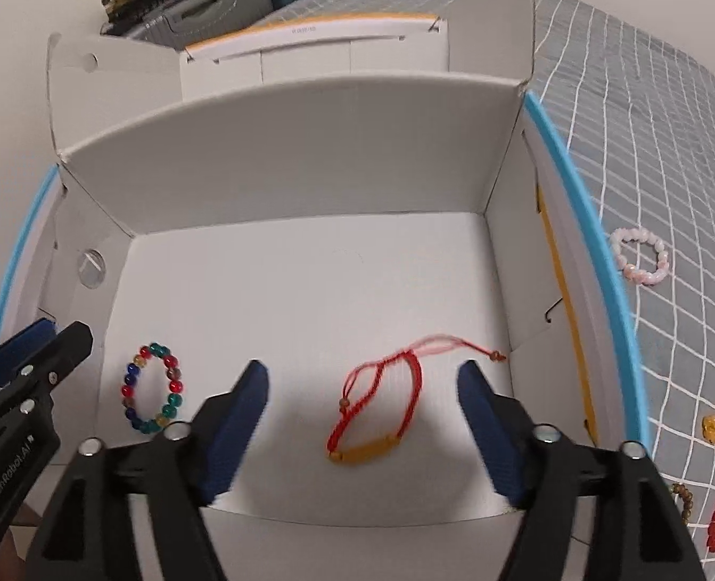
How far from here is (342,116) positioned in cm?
16.8

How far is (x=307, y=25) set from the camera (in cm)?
29.4

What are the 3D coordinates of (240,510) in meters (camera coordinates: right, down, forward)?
(-0.076, 0.142, 0.167)

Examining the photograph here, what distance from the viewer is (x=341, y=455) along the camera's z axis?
17.9cm

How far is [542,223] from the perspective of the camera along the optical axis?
5.67 inches

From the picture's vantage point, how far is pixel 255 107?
0.524 ft

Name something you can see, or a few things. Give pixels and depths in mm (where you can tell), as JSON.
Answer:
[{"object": "pink bead bracelet", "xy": [642, 255]}, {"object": "gold bar", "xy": [365, 451], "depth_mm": 180}, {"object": "box floor", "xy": [314, 288], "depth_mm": 229}, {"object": "grey checked bedspread", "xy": [676, 160]}, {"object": "brown bead bracelet", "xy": [681, 502]}]

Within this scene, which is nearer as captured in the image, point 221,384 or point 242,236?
point 221,384

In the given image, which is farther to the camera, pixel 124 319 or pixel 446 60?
pixel 446 60

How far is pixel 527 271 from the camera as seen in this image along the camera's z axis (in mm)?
170

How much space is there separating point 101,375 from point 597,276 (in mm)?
341

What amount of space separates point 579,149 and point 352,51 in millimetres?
289

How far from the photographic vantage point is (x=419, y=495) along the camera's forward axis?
166 millimetres

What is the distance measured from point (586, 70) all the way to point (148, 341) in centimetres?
77.2

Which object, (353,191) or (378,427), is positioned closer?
(378,427)

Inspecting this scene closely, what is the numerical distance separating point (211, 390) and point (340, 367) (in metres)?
0.092

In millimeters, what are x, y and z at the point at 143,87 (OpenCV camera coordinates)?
(-240, -222, 253)

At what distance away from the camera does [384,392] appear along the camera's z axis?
0.639ft
